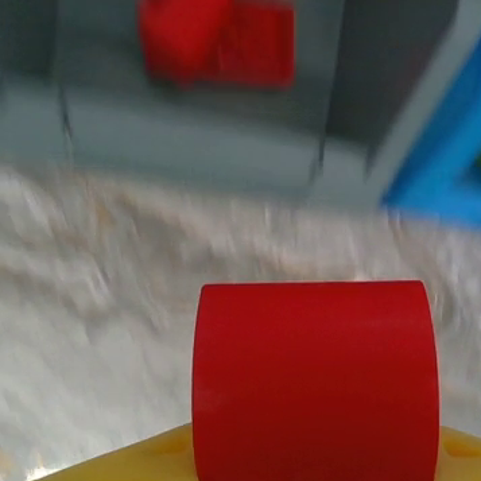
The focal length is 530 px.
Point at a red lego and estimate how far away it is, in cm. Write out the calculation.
Location: (315, 375)
Opposite edges: (193, 429), (438, 429)
Apparent size = 438 - 193 = 245 px
Actual size: about 3.2 cm
Depth = focal length * actual size / apparent size = 530 * 3.2 / 245 = 6.9 cm
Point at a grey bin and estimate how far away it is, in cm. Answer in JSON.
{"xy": [39, 3], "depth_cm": 19.4}
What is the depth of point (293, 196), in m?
0.218
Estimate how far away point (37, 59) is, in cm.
20.0
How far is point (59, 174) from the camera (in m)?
0.237
